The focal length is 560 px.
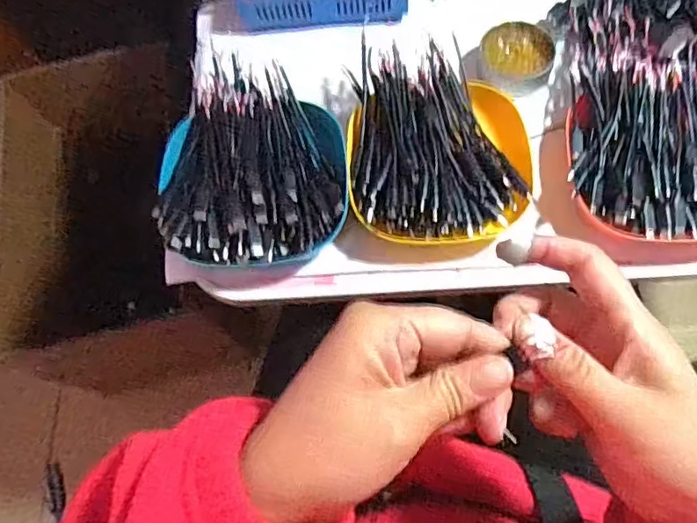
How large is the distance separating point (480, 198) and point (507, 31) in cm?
17.0

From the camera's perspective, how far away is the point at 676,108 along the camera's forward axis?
0.401m

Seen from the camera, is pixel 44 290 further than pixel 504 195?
Yes

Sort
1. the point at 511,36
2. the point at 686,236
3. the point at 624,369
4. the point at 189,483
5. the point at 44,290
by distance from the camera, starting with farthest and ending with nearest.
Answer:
the point at 44,290
the point at 511,36
the point at 686,236
the point at 624,369
the point at 189,483

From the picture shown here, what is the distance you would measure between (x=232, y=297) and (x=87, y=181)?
74.6 centimetres

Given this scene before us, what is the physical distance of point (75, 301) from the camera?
1.080 metres

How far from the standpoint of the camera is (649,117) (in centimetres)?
40.0

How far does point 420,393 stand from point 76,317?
39.70 inches

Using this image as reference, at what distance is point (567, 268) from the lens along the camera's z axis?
0.264 meters

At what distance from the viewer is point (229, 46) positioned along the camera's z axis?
0.456 m

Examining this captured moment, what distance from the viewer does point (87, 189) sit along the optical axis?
1.049m

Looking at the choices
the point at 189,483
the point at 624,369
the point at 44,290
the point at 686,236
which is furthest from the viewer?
the point at 44,290

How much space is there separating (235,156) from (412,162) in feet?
0.430

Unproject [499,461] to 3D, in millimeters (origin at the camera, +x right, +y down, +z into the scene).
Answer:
(105, 136, 376)

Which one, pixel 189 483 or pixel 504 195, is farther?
pixel 504 195

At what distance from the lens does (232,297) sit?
1.384 ft

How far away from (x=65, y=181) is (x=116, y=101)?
0.169 meters

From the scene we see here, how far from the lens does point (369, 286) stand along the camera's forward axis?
0.425 m

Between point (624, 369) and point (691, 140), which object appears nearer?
point (624, 369)

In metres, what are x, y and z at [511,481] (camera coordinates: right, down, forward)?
(0.112, 0.148, 0.370)

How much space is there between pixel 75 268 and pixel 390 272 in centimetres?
82.6

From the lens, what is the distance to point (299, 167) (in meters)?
0.425

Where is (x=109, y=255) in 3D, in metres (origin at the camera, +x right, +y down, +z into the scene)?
(-0.451, -0.014, 1.118)
